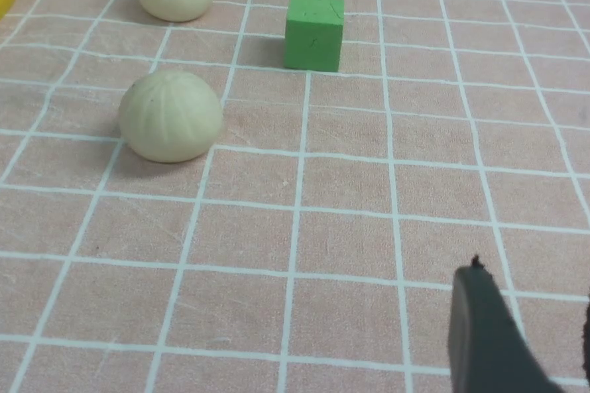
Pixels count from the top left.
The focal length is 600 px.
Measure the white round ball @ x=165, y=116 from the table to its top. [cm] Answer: 4.1 cm
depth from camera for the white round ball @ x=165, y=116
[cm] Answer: 30.2 cm
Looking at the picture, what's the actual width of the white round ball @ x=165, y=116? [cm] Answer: 5.3 cm
